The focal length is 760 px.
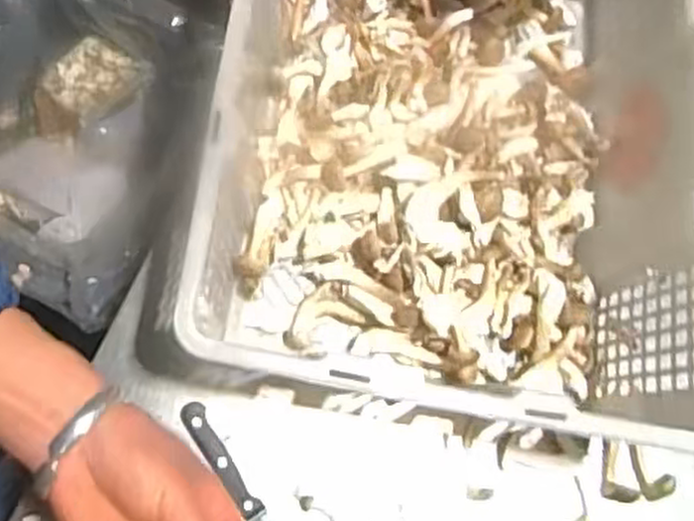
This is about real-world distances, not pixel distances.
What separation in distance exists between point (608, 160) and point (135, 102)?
2.149 ft

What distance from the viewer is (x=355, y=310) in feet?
2.117

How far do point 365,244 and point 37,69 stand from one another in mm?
682

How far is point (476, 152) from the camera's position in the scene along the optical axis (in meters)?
0.674

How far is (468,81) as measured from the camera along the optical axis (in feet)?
2.302

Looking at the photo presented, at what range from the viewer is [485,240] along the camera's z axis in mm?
677

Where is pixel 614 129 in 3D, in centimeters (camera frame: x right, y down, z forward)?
(24.6, -12.7, 74.2)

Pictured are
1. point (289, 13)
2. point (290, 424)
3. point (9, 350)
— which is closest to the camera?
point (9, 350)

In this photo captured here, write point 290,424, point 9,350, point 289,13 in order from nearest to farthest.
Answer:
point 9,350
point 290,424
point 289,13

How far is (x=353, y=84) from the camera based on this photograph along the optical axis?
699 mm

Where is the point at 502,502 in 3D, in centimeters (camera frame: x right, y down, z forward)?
(11.6, 18.5, 65.6)

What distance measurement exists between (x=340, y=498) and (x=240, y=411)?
0.335 ft

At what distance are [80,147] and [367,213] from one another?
1.956ft

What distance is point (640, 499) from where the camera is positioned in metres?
0.674

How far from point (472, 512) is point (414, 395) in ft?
0.651

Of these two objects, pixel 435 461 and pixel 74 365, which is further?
pixel 435 461

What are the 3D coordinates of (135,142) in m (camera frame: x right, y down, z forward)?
(-0.311, -0.172, 1.066)

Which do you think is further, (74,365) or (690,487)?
(690,487)

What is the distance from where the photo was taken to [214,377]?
64.6 centimetres

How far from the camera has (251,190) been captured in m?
0.663

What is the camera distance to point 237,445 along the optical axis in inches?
24.80

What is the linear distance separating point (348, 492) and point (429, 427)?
8.3 centimetres
